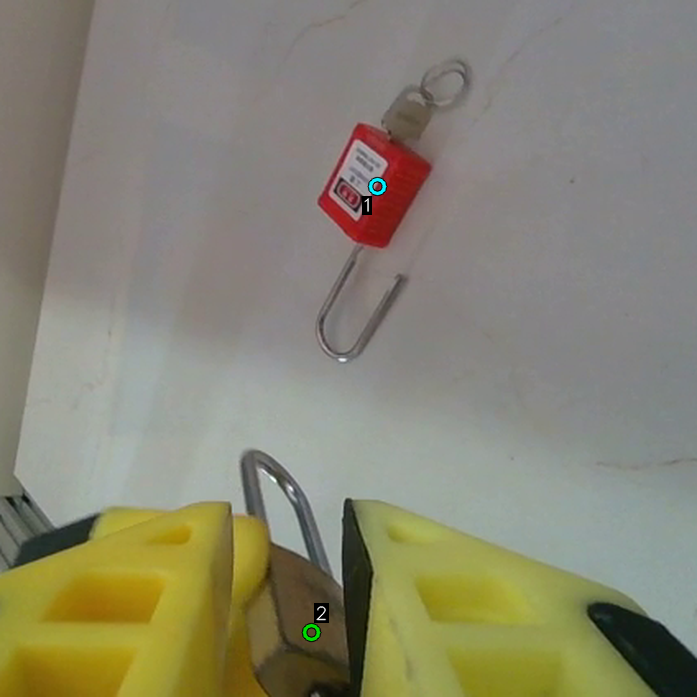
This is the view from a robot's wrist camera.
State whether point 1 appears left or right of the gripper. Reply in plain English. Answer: The lateral correction needed for point 1 is to the right.
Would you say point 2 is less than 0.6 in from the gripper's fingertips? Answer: no
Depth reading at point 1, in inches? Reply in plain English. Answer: Point 1 appears at a camera distance of 11.3 in.
